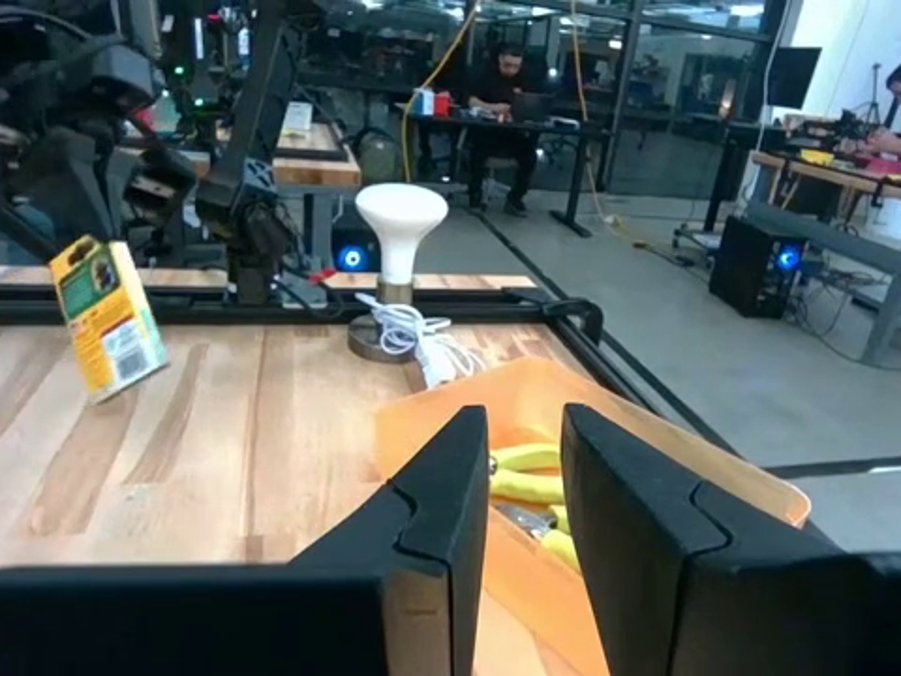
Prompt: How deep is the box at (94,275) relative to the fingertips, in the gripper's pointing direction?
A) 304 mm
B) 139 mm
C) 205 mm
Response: A

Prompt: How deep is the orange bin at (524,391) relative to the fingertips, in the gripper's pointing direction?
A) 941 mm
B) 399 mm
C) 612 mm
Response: B

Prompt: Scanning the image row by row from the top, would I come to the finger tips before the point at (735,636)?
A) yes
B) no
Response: A

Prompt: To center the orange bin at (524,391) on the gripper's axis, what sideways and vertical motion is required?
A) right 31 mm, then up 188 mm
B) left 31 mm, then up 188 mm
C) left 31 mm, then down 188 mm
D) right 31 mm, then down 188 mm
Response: D

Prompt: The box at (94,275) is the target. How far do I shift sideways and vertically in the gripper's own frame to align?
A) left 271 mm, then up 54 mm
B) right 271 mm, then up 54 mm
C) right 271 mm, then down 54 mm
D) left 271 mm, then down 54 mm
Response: D

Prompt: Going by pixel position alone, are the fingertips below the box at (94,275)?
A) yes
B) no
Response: A

